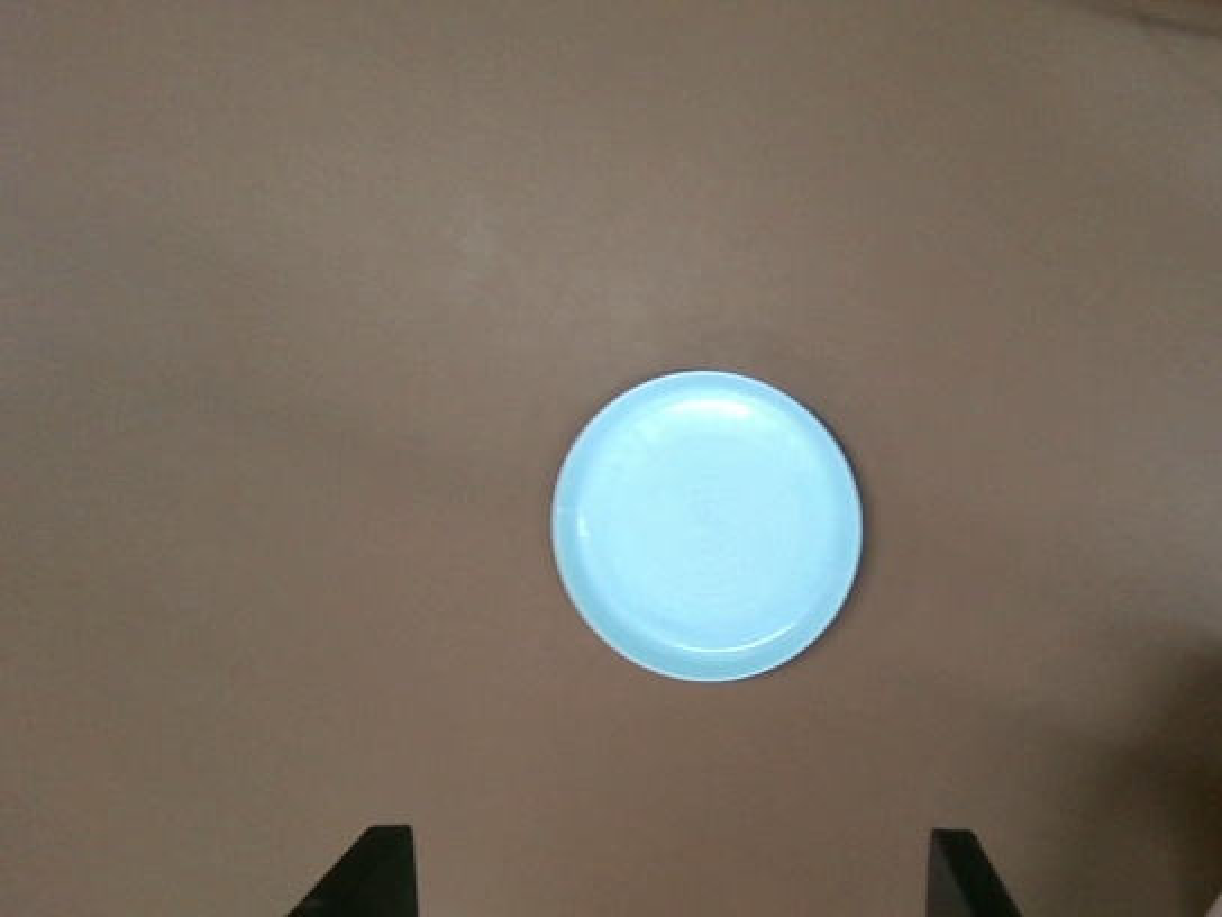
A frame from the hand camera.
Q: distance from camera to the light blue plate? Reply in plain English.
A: Estimated at 527 mm.
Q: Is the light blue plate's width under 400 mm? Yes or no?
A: Yes
